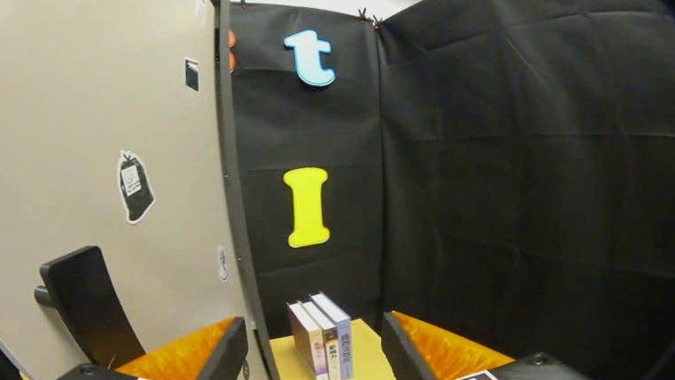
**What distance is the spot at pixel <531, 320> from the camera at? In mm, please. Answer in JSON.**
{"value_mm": 525}

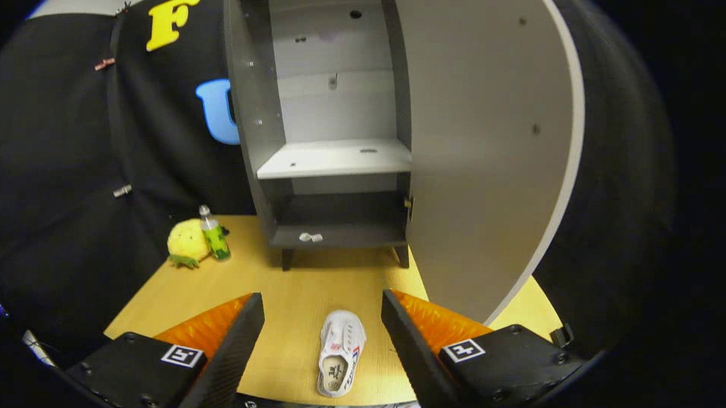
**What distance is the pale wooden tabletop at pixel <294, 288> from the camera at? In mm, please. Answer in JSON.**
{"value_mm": 569}

